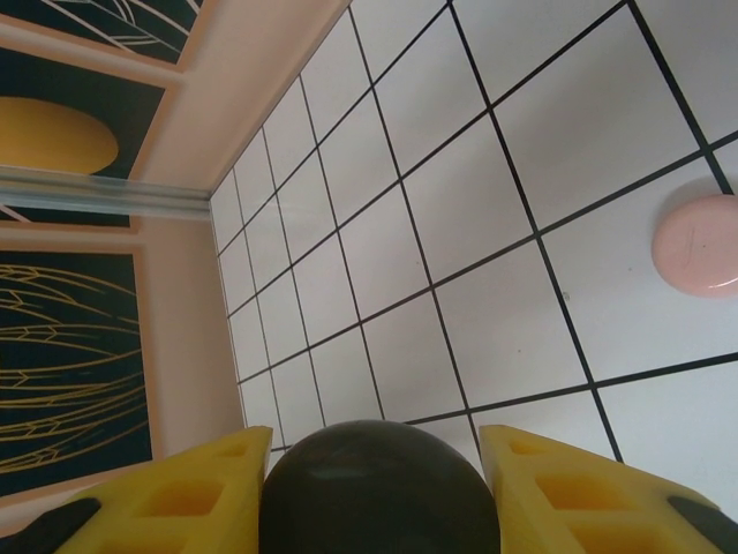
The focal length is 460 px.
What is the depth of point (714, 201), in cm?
21.2
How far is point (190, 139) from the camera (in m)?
0.646
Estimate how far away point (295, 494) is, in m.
0.081
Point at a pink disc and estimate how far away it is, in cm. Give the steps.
Position in the image: (698, 245)
Edge pixels: (694, 199), (694, 294)
Span in the image = 294 - 199 = 95 px
True span: about 4.6 cm
Distance from the camera = focal length * true span / span in the image = 460 * 4.6 / 95 = 22.3 cm
